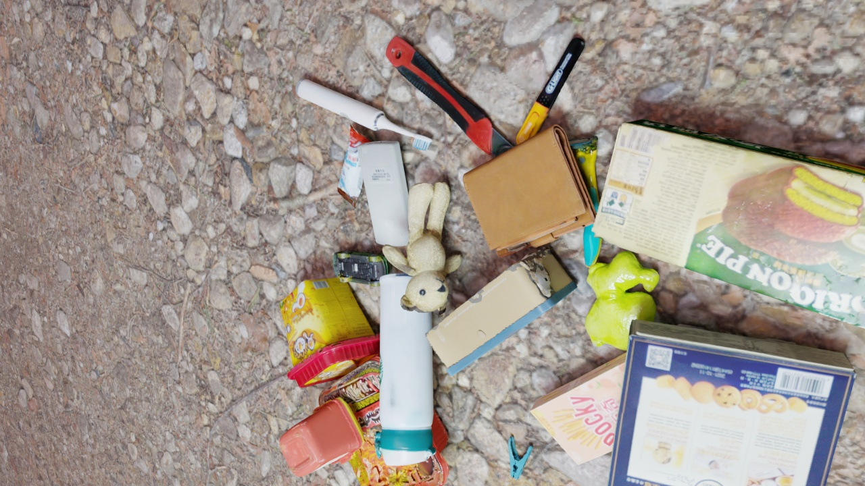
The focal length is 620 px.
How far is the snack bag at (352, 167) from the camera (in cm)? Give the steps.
Endpoints: (360, 133), (347, 201)
True size ≈ 9.0 cm
Apparent size = sqrt((360 - 347)^2 + (201 - 133)^2) = 69 px
Depth = focal length * true size / apparent size = 620 * 9.0 / 69 = 80.9 cm
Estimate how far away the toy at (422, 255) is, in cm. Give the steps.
Endpoints: (418, 183), (441, 313)
True size ≈ 15.4 cm
Apparent size = sqrt((441 - 418)^2 + (313 - 183)^2) = 132 px
Depth = focal length * true size / apparent size = 620 * 15.4 / 132 = 72.3 cm
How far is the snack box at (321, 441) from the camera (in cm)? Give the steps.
Endpoints: (285, 459), (357, 420)
True size ≈ 10.7 cm
Apparent size = sqrt((357 - 285)^2 + (459 - 420)^2) = 82 px
Depth = focal length * true size / apparent size = 620 * 10.7 / 82 = 80.9 cm
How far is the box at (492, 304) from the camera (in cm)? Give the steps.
Endpoints: (436, 355), (562, 264)
True size ≈ 17.5 cm
Apparent size = sqrt((562 - 436)^2 + (355 - 264)^2) = 155 px
Depth = focal length * true size / apparent size = 620 * 17.5 / 155 = 70.0 cm
